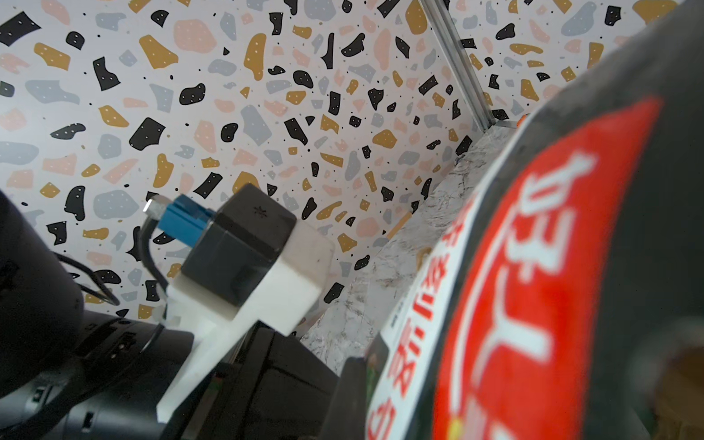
### Check if the spot at pixel (385, 217) is closer to camera than the spot at pixel (204, 237). Write 1 for yes and 0 for no.
0

### Pick the farther one: the spot at pixel (195, 416) or the spot at pixel (88, 130).
the spot at pixel (88, 130)

### Which has more distance from the camera: the spot at pixel (422, 116) or the spot at pixel (563, 2)?
the spot at pixel (422, 116)

### From this vantage point, how far off is the spot at pixel (171, 225)?
11.0 cm

### Work out how far the spot at pixel (204, 237) is from the spot at pixel (171, 225).
1.9 cm

